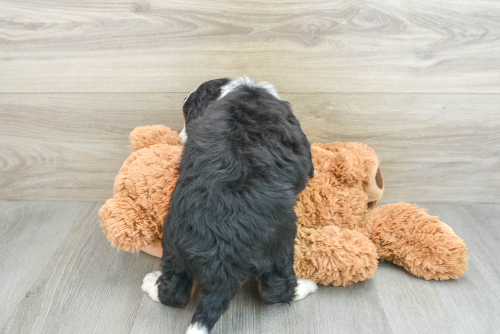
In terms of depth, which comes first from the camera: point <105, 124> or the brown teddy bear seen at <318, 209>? The brown teddy bear seen at <318, 209>
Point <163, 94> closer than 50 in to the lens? Yes
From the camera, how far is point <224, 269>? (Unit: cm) Approx. 48.8 cm
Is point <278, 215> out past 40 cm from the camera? Yes
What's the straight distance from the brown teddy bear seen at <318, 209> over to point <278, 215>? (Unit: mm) Approx. 110 mm
